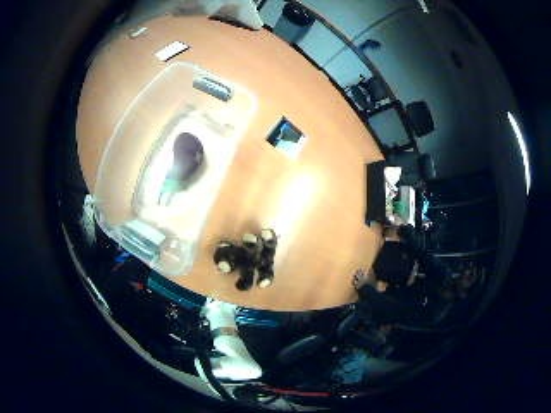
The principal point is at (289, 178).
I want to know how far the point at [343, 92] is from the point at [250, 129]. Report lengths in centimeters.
~262.0 cm

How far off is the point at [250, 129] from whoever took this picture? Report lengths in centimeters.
About 45.1 cm from the camera.

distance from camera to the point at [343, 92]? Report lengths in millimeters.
Its depth is about 2206 mm.

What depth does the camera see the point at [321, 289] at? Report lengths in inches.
Its depth is about 19.3 in.

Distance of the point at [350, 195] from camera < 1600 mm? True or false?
true

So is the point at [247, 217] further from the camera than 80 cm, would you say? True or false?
false

